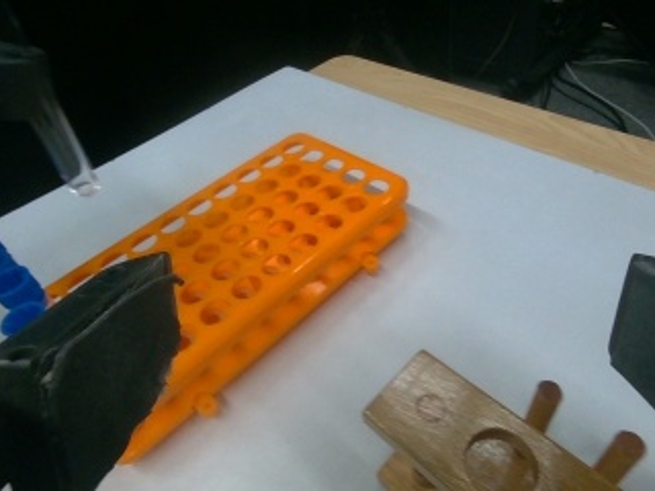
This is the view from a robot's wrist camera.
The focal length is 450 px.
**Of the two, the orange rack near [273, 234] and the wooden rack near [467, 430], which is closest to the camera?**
The wooden rack

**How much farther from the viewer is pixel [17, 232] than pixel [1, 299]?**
Around 24.1 cm

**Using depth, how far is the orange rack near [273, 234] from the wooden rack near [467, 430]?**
Around 18.1 cm

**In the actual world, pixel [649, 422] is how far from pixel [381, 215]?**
Around 18.4 cm

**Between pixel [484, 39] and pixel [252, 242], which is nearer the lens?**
Pixel [252, 242]

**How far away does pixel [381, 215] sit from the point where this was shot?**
Around 29.3 cm

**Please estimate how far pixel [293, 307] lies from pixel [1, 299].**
Around 14.6 cm

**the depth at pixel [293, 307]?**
Around 27.7 cm

